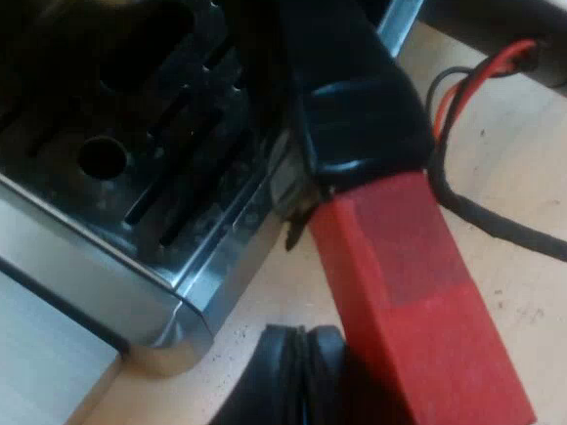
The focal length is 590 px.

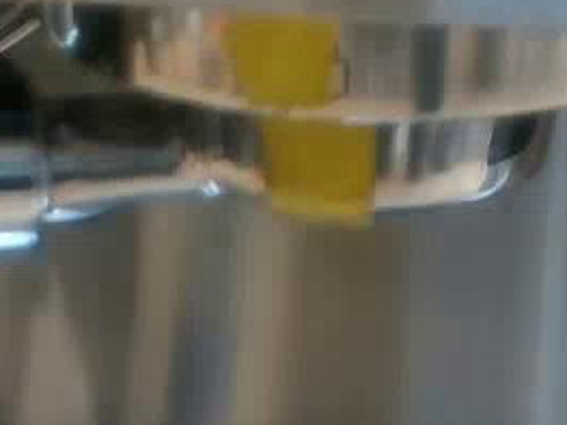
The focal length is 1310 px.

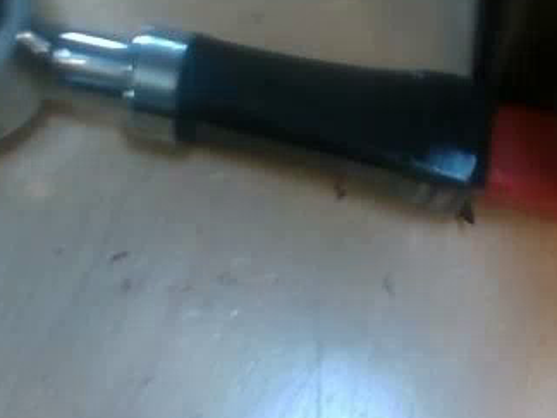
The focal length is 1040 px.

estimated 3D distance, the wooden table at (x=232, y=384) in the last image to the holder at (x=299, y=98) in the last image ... 0.07 meters.
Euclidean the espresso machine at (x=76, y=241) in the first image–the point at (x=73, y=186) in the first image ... 0.02 meters.
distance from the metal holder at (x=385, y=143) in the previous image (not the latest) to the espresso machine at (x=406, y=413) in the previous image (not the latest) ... 0.11 meters.
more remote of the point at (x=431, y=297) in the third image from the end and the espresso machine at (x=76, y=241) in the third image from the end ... The espresso machine at (x=76, y=241) in the third image from the end.
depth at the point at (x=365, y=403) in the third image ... 0.25 meters.
